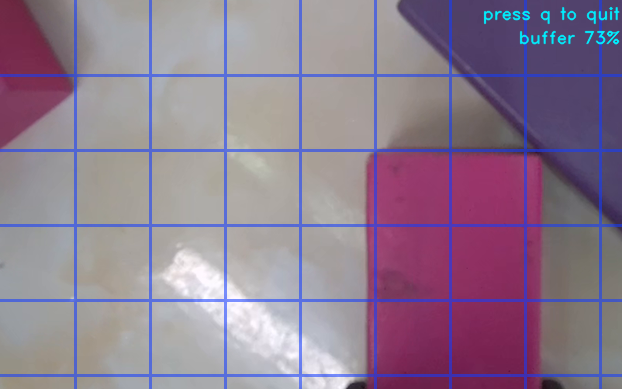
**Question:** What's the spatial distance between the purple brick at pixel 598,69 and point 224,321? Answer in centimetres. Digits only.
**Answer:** 8.4

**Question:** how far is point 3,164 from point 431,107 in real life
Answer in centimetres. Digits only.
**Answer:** 8.9

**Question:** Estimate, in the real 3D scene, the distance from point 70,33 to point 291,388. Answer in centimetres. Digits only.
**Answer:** 7.9

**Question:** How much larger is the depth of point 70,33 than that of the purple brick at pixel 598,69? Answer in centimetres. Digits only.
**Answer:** 4.8

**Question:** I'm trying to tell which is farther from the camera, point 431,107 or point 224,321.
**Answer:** point 224,321

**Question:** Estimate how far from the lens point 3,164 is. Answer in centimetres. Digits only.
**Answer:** 12.8

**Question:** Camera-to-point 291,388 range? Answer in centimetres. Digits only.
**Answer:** 11.2

